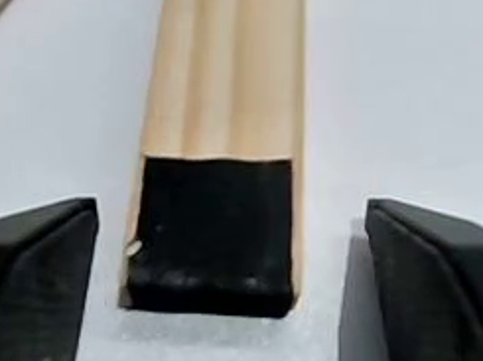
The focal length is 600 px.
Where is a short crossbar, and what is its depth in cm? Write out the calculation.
Pixel: (229, 6)
Edges: (160, 22), (303, 36)
Apparent size = √((303 - 160)² + (36 - 22)²) = 144 px
True size ≈ 2.8 cm
Depth = focal length × true size / apparent size = 600 × 2.8 / 144 = 11.7 cm
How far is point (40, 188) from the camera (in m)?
0.111
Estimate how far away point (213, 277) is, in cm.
8.9
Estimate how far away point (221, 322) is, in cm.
9.7
